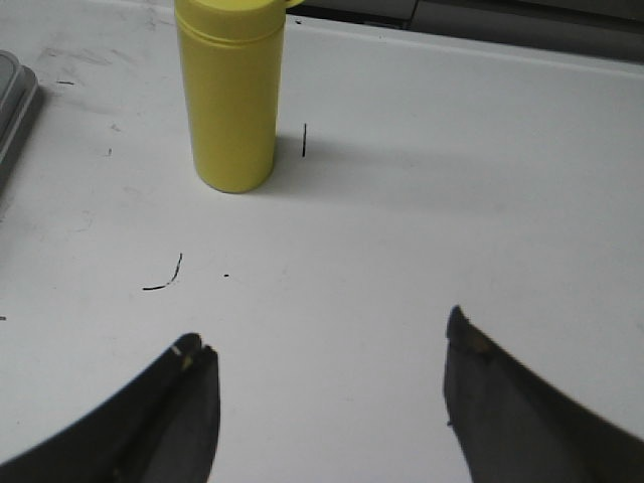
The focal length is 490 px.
(1) Project the fingertip-to-yellow seasoning bottle vector onto the approach axis: how long is it?
A. 903 mm B. 191 mm C. 415 mm
Solution: B
(2) Aligning with the yellow seasoning bottle. Lateral correction? Vertical correction?
A. left 52 mm / down 73 mm B. left 52 mm / up 73 mm C. right 52 mm / down 73 mm D. right 52 mm / up 73 mm
Solution: B
